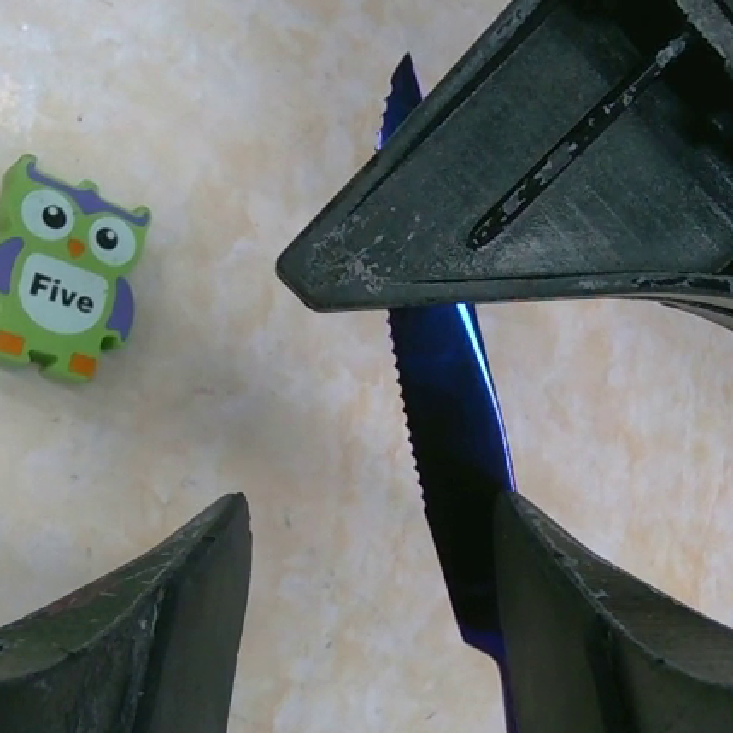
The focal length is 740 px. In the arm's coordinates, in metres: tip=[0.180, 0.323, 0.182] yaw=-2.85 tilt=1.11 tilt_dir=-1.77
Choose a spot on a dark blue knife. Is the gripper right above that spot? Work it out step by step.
Dark blue knife: at (443, 371)
Where the gripper would land: (62, 484)
Gap right in the image ~ 0.008 m
Gap up in the image ~ 0.029 m
Image right, in the arm's axes = (cos(yaw), sin(yaw)) = (cos(-2.85), sin(-2.85)) = (-0.958, -0.287)
Image up, in the arm's axes = (-sin(yaw), cos(yaw)) = (0.287, -0.958)
Move = gap right * image right + gap up * image up = 0.008 * (-0.958, -0.287) + 0.029 * (0.287, -0.958) = (0.001, -0.030) m
New position = tip + move = (0.180, 0.323) + (0.001, -0.030) = (0.181, 0.293) m
Distance to move = sqrt(0.001**2 + (-0.030)**2) = 0.030 m
Lined up (within 0.02 m)? 0.030 >= 0.02, so no
